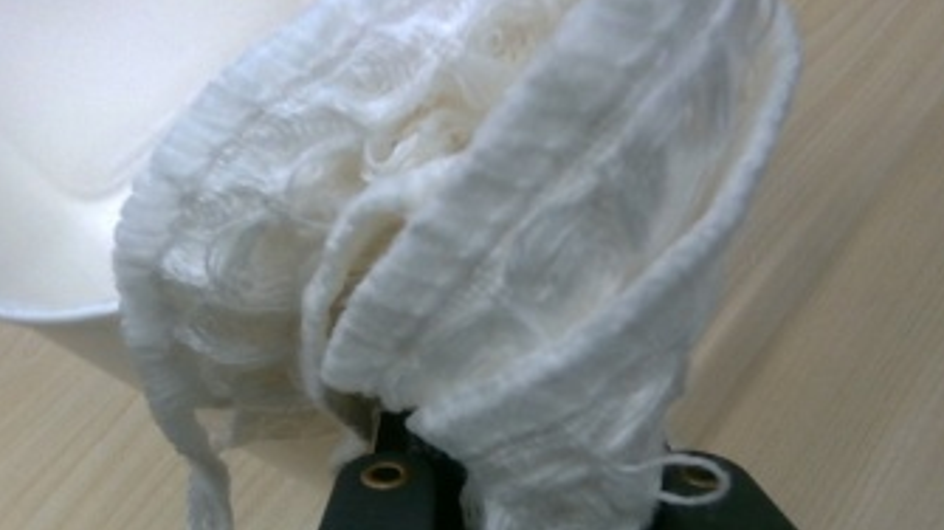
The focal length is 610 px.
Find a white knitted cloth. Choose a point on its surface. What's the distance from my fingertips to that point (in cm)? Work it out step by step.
Where the fingertips would meet: pixel (508, 373), depth: about 11.4 cm
White knitted cloth: pixel (432, 210), depth: about 6.2 cm
Forward = object depth - fingertip depth = 6.2 - 11.4 = -5.2 cm
Right of the fingertips: about -1.2 cm
Down from the fingertips: about -2.0 cm
Distance = sqrt(forward^2 + right^2 + down^2) = sqrt((-5.2)^2 + (-1.2)^2 + (-2.0)^2) = 5.7 cm
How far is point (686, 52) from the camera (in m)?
0.056
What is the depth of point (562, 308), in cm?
6.4
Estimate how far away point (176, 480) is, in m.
0.228
